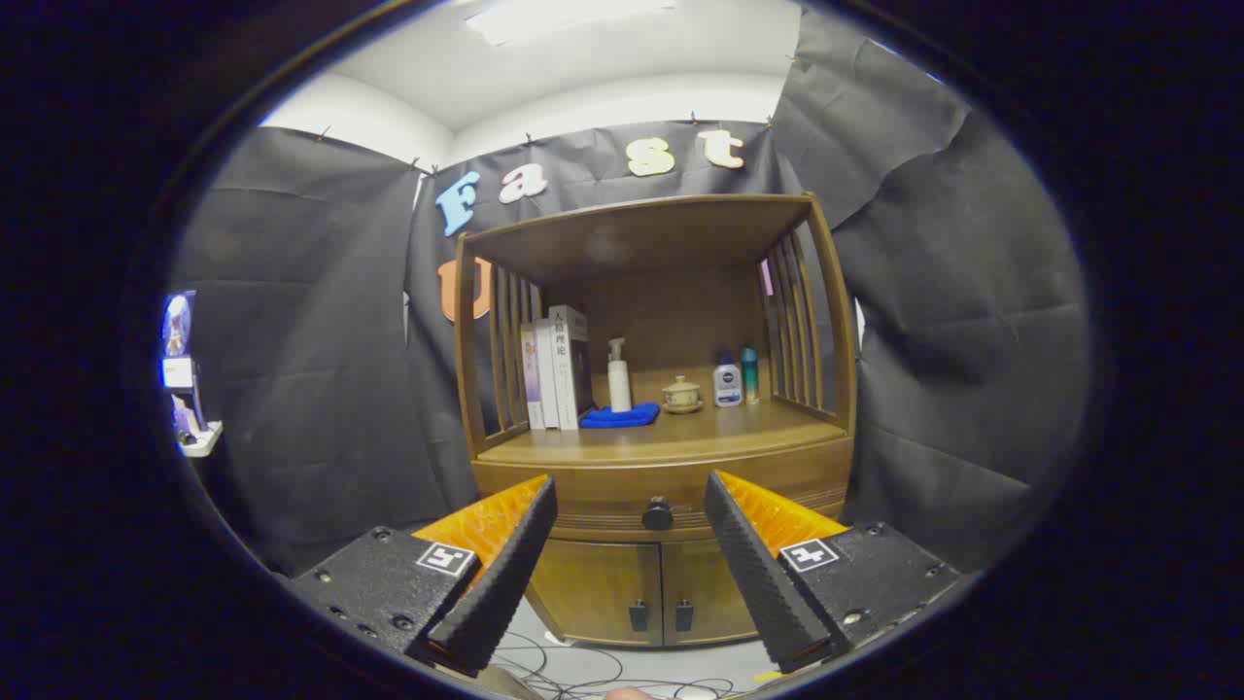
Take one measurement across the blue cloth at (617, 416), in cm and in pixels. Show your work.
Actual size: about 16.5 cm
Endpoints: (582, 420), (658, 413)
Size in the image = sqrt((658 - 582)^2 + (420 - 413)^2) = 76 px
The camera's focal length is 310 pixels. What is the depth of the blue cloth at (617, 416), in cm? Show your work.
Depth = focal length * actual size / size in the image = 310 * 16.5 / 76 = 67.3 cm
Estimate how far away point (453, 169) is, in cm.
117.7
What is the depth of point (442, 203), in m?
1.17
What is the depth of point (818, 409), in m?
0.45
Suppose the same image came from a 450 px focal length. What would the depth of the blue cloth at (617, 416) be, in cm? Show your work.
Depth = focal length * actual size / size in the image = 450 * 16.5 / 76 = 97.7 cm
